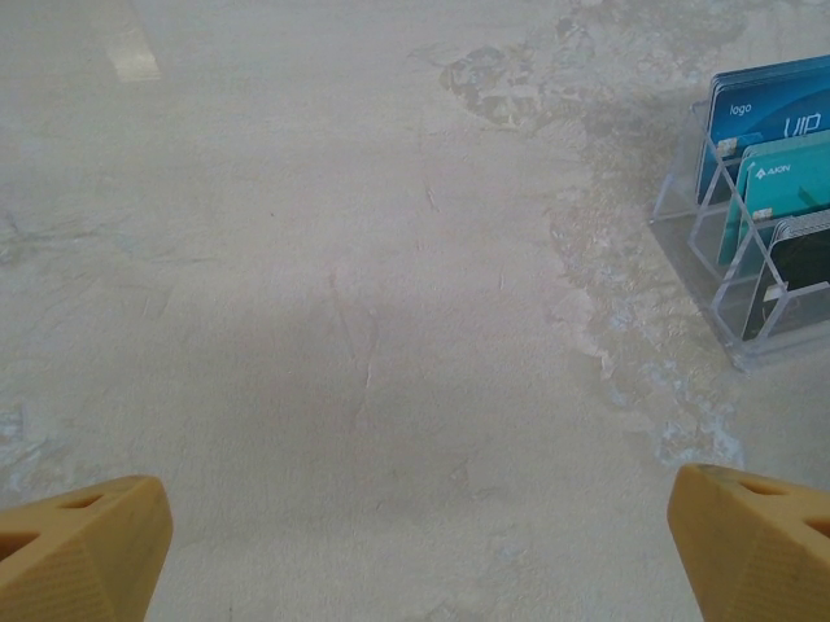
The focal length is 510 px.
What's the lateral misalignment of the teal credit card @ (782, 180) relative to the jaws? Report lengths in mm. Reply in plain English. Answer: Taken left-right from the claw, the teal credit card @ (782, 180) is located 172 mm to the right.
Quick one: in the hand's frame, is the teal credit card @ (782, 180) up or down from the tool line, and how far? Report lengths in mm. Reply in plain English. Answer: The up/down offset of the teal credit card @ (782, 180) from the tool axis, in the gripper frame, is 23 mm up.
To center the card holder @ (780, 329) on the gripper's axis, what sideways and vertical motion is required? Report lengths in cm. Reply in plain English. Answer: The in-plane displacement from the gripper axis to the card holder @ (780, 329) amounts to 17.6 cm to the right and 4.3 cm down.
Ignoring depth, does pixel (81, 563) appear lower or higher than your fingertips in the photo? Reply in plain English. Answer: Pixel (81, 563) is lower in the photo.
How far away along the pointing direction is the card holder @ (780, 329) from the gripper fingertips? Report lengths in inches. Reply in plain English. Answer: Along where the gripper points, the separation between its tips and the card holder @ (780, 329) is 5.6 in.
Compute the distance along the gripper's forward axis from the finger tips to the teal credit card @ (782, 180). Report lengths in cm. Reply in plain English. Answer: The approach depth from the fingertips to the teal credit card @ (782, 180) is about 16.8 cm.
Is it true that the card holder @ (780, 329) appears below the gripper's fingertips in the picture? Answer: No.
